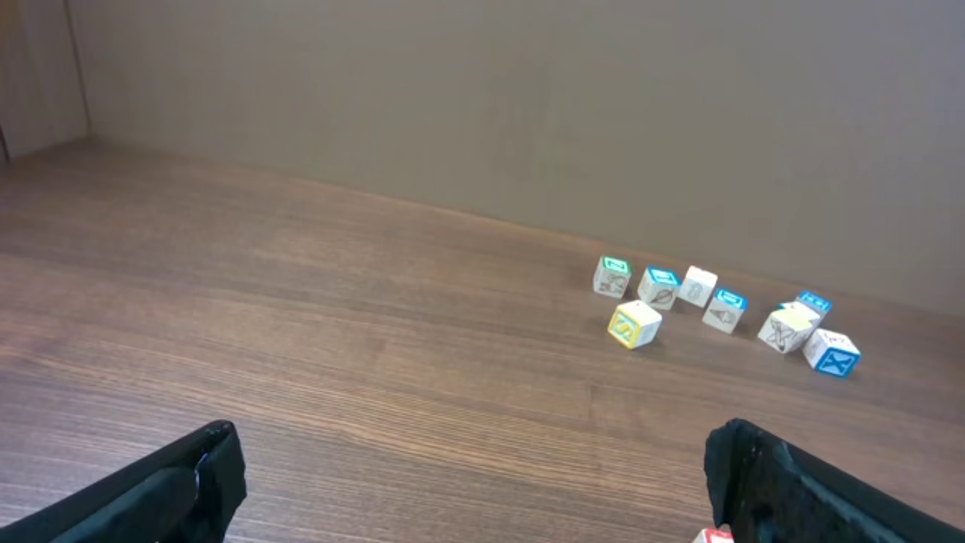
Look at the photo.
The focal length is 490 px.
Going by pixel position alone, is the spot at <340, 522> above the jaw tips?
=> no
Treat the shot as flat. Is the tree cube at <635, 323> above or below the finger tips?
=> above
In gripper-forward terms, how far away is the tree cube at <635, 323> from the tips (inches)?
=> 11.5 inches
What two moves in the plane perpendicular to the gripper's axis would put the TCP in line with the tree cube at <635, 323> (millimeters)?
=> 131 millimeters right, 155 millimeters down
